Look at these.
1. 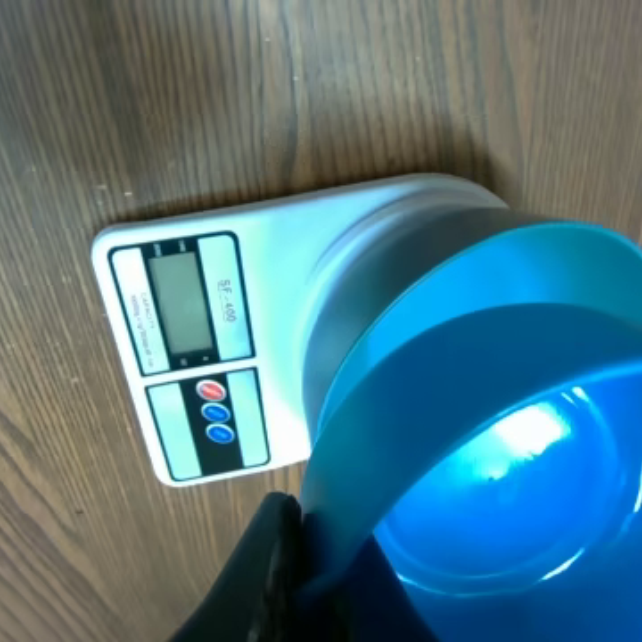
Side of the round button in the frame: left.
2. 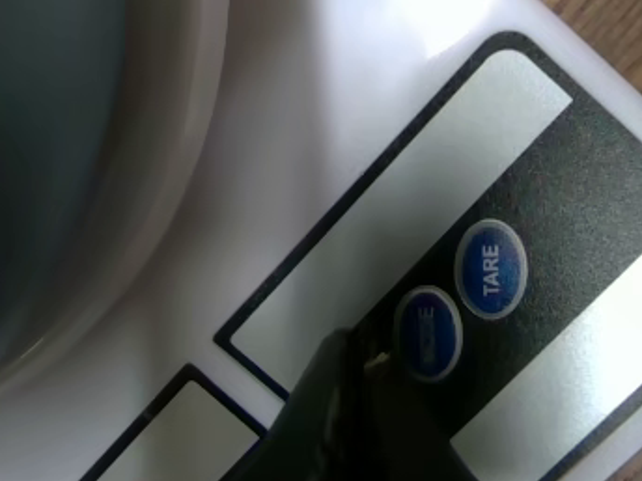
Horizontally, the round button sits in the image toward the right.
